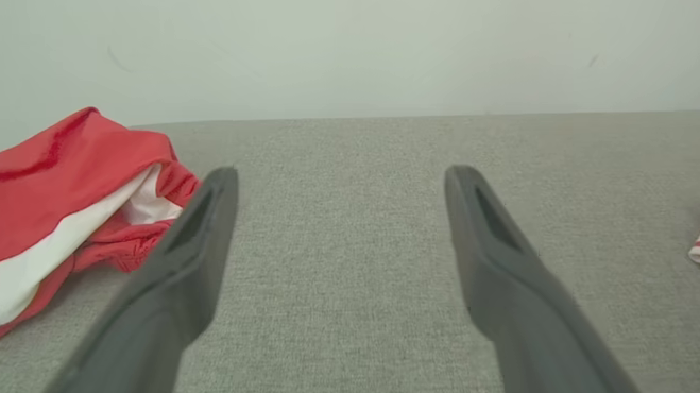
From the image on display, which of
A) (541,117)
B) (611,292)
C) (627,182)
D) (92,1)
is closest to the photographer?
(611,292)

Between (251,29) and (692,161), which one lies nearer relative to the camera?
(692,161)

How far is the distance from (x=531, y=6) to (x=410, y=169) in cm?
33.0

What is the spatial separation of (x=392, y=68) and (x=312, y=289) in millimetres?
406

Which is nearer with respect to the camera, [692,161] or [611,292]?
[611,292]

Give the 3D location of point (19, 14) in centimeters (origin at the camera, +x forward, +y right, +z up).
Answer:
(59.0, -39.9, 22.0)

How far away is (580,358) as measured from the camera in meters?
0.07

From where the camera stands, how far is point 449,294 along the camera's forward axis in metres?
0.28

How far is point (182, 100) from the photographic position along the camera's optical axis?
2.117 ft

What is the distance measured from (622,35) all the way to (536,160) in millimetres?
330

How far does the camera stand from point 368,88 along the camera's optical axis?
63.8 centimetres

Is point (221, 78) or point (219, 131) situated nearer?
point (219, 131)

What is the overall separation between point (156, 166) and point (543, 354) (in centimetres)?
28.1

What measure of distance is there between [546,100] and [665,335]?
0.45 meters

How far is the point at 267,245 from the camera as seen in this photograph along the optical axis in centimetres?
31.3

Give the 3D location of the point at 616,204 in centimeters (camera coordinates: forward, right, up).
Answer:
(33.5, 17.1, -0.5)

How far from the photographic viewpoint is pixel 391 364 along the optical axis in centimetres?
24.3

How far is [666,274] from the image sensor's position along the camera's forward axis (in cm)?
28.2

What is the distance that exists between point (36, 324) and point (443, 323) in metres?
0.21

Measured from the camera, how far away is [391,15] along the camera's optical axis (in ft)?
1.94

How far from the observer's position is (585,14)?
593 mm

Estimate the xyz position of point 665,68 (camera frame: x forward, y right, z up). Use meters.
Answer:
(0.625, 0.384, 0.156)

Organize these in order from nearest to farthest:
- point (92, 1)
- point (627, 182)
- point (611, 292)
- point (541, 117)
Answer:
point (611, 292) → point (627, 182) → point (541, 117) → point (92, 1)
